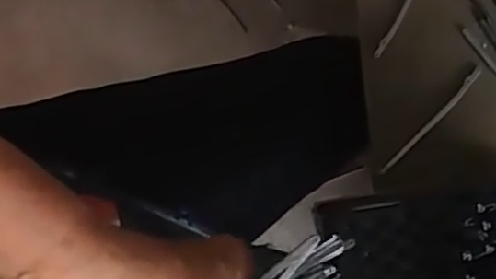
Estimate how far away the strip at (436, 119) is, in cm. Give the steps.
Edges: (481, 68), (383, 174)
Physical span ≈ 10.1 cm
Span in pixels = √((481 − 383)² + (174 − 68)²) = 144 px
Focal length ≈ 650 px
Depth = focal length × physical span / span in pixels = 650 × 10.1 / 144 = 45.6 cm
